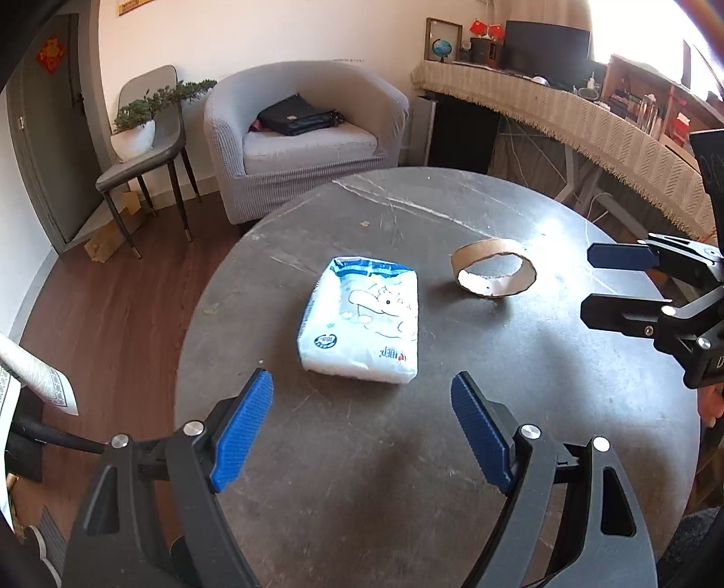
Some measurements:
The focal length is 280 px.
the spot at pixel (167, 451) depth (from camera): 5.6 centimetres.
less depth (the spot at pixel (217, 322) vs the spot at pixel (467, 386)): The spot at pixel (467, 386).
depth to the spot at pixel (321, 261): 19.5 centimetres.
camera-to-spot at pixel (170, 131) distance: 88.7 centimetres.
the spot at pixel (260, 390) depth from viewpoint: 10.1 centimetres.
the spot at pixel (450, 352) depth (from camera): 15.0 centimetres.
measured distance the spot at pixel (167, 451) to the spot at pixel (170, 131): 143.1 centimetres.
